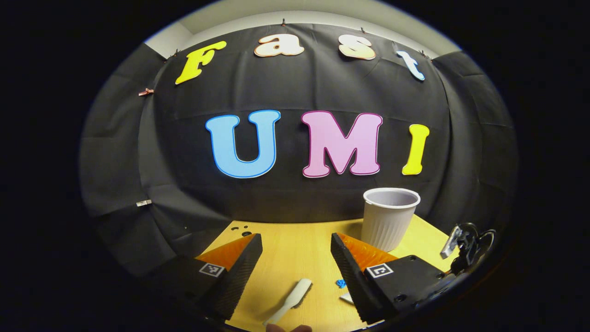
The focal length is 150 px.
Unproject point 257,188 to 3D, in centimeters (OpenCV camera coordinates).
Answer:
(-16.1, 9.6, 62.0)

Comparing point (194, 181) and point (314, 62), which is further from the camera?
point (194, 181)

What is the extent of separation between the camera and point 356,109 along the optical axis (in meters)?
0.520

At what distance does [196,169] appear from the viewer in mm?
585

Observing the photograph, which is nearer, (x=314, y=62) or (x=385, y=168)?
(x=314, y=62)

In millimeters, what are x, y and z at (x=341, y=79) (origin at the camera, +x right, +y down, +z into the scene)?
(195, -427, 491)

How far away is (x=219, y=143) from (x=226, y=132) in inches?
2.40

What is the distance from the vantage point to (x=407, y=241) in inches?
16.23

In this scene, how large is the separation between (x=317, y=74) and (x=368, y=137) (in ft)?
1.214

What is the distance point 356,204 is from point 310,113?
513 millimetres

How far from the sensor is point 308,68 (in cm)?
48.3

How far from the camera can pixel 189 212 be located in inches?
24.41

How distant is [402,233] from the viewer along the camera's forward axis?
377mm

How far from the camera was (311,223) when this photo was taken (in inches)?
28.04

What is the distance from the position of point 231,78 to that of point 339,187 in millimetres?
730

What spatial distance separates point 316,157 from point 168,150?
75.0cm

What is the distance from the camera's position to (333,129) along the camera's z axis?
0.539 meters

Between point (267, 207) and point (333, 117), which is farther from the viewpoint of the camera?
point (267, 207)

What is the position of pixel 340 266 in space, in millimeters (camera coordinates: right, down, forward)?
(41, 98, 99)

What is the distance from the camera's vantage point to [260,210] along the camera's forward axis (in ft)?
2.189

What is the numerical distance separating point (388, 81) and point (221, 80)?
0.779 metres
